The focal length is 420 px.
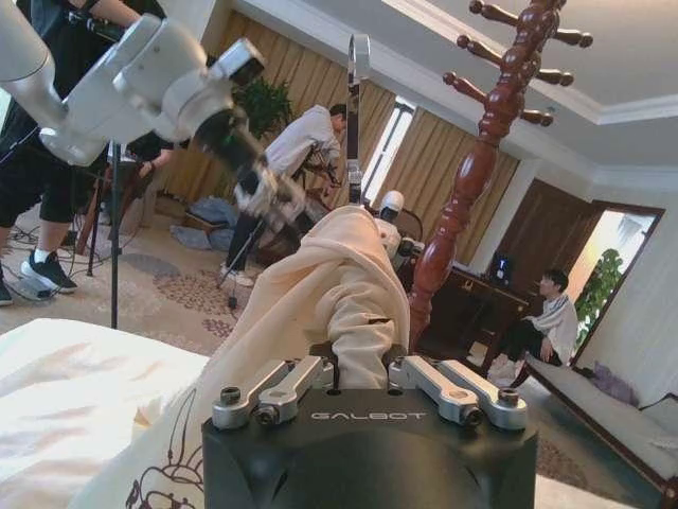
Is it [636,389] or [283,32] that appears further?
[283,32]

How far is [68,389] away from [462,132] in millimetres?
5082

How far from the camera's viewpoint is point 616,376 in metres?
3.44

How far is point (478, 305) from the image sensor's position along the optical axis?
352.0 centimetres

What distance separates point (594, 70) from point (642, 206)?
1.77m

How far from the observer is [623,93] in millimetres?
3374

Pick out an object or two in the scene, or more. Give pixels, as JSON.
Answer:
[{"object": "hook", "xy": [355, 105]}, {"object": "cream fabric", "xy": [318, 287]}]

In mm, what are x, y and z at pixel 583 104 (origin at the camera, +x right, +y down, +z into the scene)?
(2260, -1378, 3722)

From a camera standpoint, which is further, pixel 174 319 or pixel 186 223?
pixel 186 223

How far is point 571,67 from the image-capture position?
3.31 metres

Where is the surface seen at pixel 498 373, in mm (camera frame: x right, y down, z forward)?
(1517, 1083, 3802)

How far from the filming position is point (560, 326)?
11.352 ft

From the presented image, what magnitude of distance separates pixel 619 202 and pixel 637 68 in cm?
200.3

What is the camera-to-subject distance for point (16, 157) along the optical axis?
1.62m

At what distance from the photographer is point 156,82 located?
1.498 feet

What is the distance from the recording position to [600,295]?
169.85 inches

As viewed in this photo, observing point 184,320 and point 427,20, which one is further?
point 427,20

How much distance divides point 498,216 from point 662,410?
251.7cm
